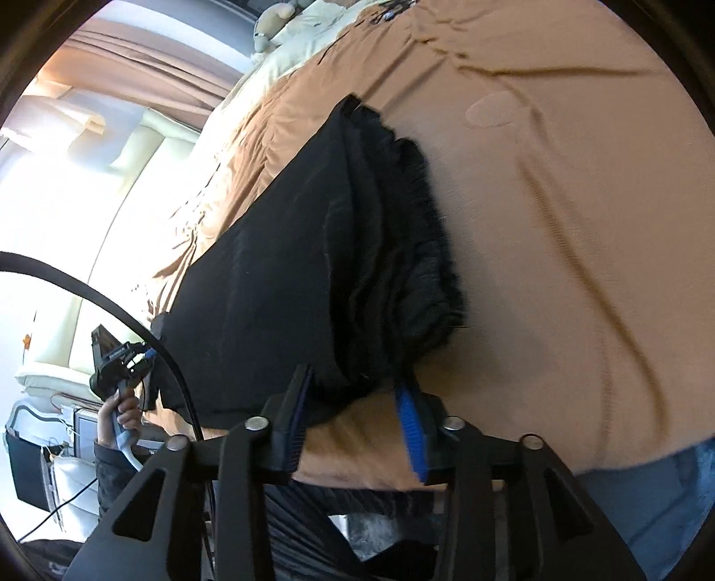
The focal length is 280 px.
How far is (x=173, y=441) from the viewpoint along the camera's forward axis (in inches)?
2.64

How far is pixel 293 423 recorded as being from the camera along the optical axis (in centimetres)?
8.2

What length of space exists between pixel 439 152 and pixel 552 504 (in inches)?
10.88

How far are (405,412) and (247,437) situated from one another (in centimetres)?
5.3

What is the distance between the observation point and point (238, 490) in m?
0.054

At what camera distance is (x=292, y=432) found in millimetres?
80

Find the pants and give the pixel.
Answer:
(286, 277)

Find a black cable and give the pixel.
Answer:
(133, 322)

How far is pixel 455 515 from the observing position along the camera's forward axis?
0.049 metres

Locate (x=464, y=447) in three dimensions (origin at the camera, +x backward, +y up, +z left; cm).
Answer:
(-6.8, -3.8, -3.0)

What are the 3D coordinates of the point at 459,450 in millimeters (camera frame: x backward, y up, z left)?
(-67, -39, -28)

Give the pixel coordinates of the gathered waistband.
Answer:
(428,250)

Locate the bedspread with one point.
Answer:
(558, 223)

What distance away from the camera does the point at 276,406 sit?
0.297ft

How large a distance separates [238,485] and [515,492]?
0.073 meters

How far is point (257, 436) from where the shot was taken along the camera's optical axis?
73 mm

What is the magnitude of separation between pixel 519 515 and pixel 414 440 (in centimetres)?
4.1

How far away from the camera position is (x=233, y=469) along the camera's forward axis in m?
0.060
